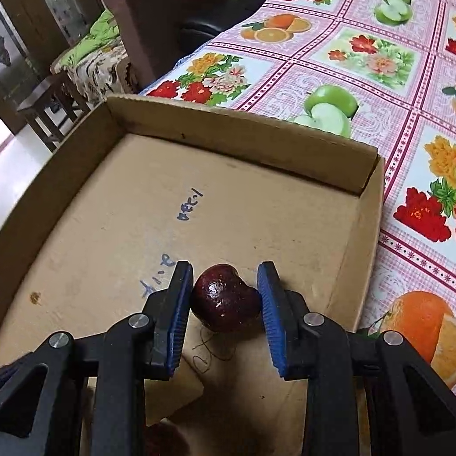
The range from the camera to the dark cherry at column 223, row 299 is 4.2 in.
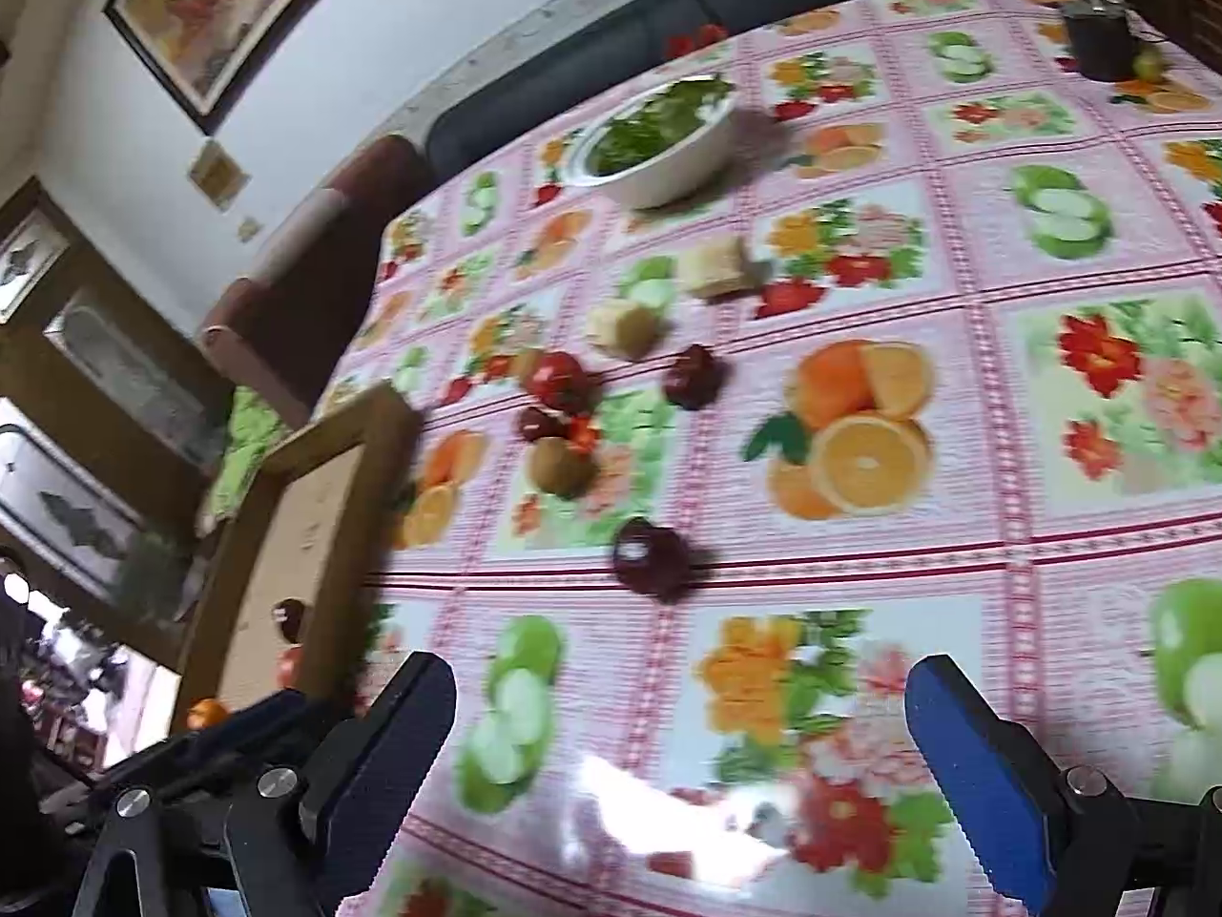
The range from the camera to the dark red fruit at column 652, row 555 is 8.0 in.
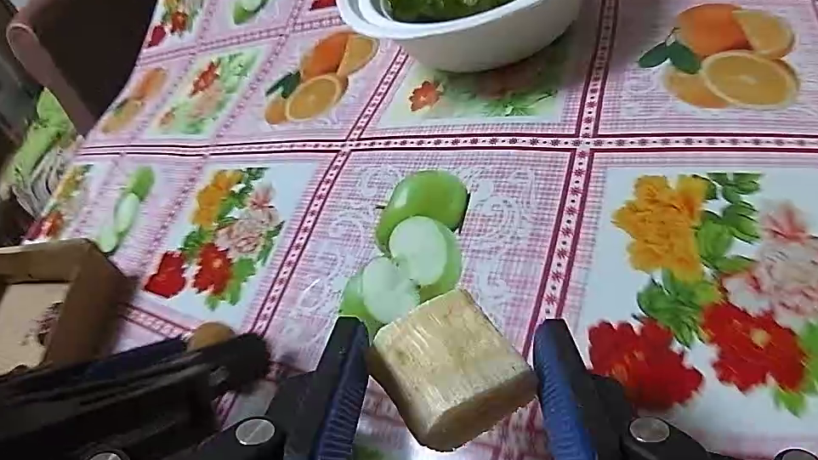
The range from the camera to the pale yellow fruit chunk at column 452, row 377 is 4.1 in.
